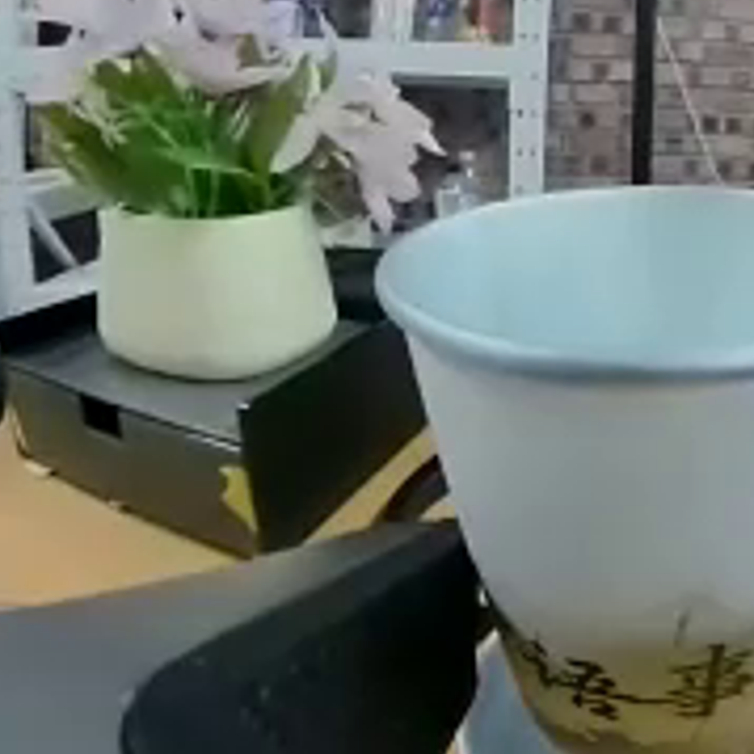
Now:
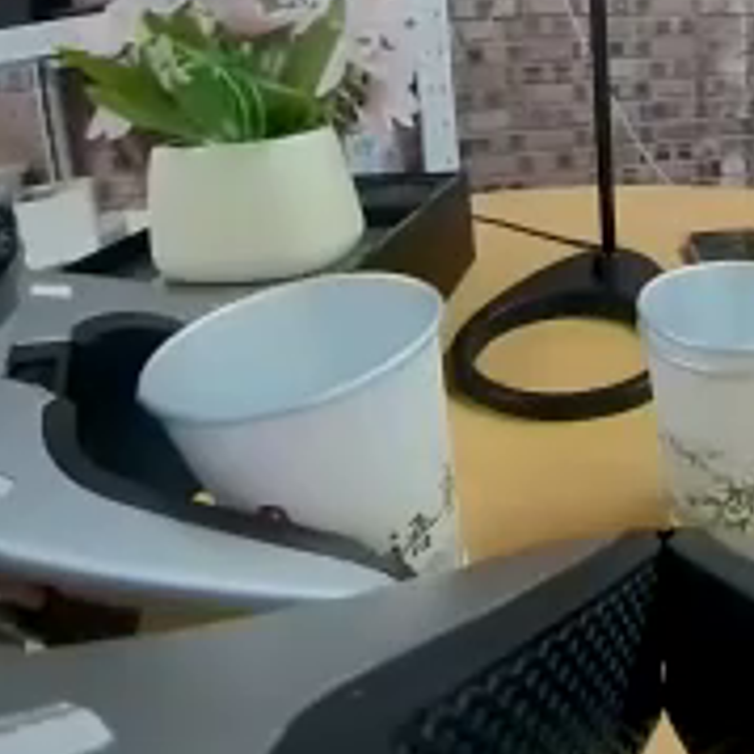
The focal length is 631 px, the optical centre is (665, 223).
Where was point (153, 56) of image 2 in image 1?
[95, 109]
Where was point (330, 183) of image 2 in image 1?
[283, 276]
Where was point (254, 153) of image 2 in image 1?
[196, 232]
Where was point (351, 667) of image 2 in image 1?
on the gripper
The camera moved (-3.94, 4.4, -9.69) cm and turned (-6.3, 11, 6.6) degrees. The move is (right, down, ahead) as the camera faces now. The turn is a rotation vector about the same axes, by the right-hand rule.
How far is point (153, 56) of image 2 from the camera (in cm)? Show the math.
In image 1: (95, 109)
Lens distortion: too large to triangulate
Depth by eye ≈ 26.6 cm
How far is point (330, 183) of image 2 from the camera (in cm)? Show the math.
In image 1: (283, 276)
Lens distortion: too large to triangulate
Depth by eye ≈ 34.1 cm
